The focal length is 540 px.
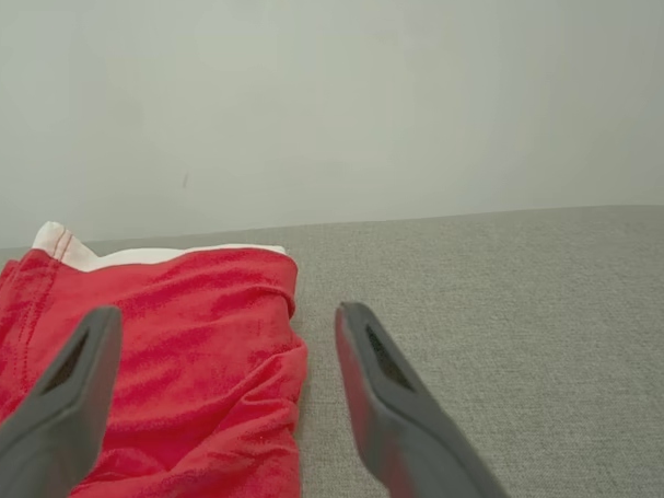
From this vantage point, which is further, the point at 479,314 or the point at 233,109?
the point at 233,109

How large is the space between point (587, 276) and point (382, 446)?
337mm

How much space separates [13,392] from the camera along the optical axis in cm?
20.4

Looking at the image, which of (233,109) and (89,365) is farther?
(233,109)

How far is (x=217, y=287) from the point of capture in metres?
0.271

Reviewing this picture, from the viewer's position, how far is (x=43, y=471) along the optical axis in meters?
0.067

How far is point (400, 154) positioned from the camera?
663mm

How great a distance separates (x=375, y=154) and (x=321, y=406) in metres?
0.440

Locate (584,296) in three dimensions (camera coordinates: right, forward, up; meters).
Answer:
(0.154, 0.356, -0.030)

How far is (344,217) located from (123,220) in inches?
11.28

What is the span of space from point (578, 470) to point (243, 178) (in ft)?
1.686

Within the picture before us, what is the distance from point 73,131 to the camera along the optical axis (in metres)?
0.634

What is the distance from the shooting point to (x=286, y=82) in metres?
0.625

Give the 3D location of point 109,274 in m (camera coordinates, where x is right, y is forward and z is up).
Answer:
(-0.119, 0.276, -0.013)

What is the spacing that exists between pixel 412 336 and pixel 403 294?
0.161 feet

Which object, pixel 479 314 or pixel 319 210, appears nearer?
pixel 479 314

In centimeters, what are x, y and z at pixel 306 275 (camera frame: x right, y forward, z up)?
(-1.9, 39.1, -1.9)

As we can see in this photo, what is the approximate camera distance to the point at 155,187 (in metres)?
0.666

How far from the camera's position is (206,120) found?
0.637 meters

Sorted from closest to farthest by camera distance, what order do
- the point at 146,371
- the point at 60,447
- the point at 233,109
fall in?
the point at 60,447
the point at 146,371
the point at 233,109

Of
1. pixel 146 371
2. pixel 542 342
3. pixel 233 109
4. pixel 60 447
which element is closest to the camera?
pixel 60 447

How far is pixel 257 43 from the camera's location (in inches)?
23.98

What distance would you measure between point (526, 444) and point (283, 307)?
12.9 centimetres
